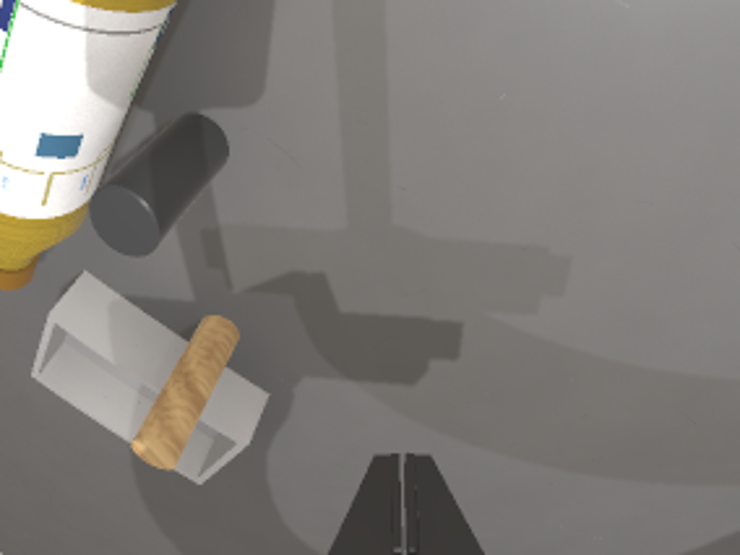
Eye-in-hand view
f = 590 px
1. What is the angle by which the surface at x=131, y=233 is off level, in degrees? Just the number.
0
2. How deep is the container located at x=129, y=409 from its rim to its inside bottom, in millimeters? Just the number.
29
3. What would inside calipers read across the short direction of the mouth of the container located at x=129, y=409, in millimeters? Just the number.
60
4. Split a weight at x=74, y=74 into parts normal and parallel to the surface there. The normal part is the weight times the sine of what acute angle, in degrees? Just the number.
47
